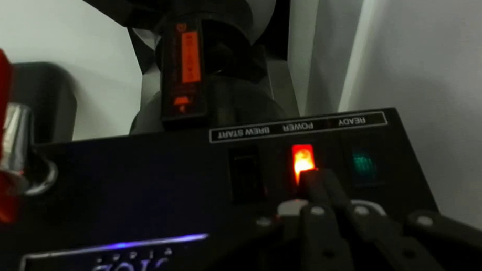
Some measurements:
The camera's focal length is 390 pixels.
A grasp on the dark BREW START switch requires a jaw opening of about 0.6 in.
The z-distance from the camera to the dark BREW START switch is 7.3 in.
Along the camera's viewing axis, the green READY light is 7.3 in out.
